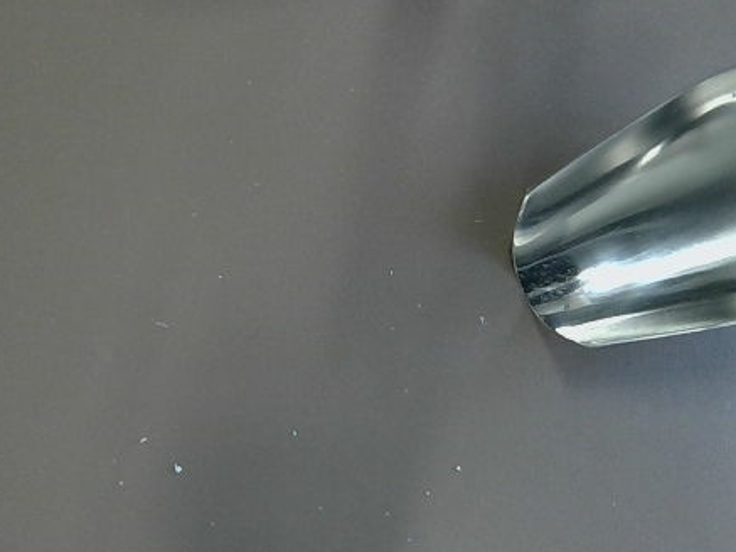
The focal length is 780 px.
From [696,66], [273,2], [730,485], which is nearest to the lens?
[730,485]

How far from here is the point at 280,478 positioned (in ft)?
1.067

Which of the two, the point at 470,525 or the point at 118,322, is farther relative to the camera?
the point at 118,322

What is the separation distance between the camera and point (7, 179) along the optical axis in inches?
14.00

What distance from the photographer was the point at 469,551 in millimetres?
314

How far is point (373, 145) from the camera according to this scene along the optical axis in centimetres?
34.2

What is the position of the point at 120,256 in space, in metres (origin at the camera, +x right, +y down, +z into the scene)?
(-0.107, -0.008, 0.346)

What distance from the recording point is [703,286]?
299 millimetres

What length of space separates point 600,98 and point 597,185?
48 mm

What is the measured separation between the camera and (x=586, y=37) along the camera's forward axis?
1.113ft

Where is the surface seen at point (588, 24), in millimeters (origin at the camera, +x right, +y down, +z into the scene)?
(97, -111, 340)

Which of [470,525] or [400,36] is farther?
[400,36]

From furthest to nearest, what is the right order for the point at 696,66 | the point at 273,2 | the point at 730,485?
the point at 273,2
the point at 696,66
the point at 730,485

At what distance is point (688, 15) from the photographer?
0.336m

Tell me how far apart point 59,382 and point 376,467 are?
0.140 metres

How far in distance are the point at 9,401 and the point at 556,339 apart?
0.770 ft

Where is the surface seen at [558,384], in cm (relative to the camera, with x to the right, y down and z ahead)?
(7.9, 4.5, 32.0)

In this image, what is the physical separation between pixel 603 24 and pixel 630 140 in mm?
63

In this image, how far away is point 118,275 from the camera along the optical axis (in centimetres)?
34.4

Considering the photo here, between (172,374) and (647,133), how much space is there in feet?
0.724

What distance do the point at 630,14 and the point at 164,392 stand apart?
261mm

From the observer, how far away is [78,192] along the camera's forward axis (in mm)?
352

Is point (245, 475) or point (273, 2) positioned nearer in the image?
point (245, 475)
